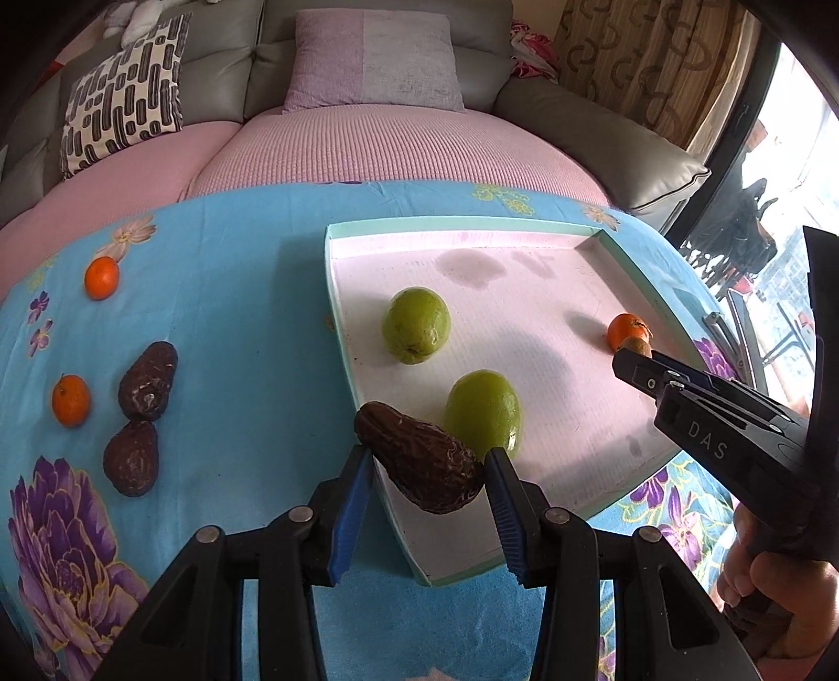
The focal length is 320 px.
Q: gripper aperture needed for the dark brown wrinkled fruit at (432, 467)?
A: 2.5 centimeters
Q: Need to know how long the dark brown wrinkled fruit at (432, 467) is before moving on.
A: 5.3 centimeters
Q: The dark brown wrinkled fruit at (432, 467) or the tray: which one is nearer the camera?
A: the dark brown wrinkled fruit
